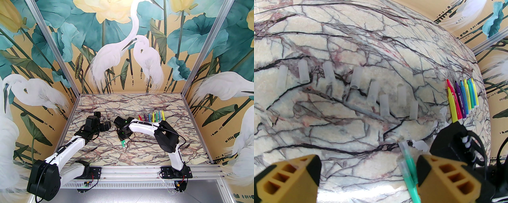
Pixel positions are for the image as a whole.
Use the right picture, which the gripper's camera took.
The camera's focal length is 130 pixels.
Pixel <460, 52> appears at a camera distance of 452 millimetres.
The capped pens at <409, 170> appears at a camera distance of 201 millimetres.
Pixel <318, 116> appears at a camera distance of 181 millimetres.
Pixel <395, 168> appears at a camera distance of 202 millimetres.
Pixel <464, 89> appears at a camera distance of 366 millimetres.
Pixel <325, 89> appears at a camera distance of 195 millimetres.
